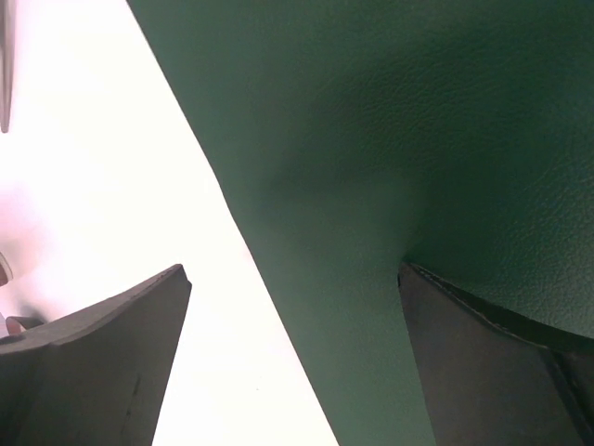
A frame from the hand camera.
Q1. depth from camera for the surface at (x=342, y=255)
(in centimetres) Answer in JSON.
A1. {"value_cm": 16.8}

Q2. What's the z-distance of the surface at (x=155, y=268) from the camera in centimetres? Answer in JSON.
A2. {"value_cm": 27.6}

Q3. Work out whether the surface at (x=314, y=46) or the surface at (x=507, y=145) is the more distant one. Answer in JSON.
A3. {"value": "surface at (x=314, y=46)"}

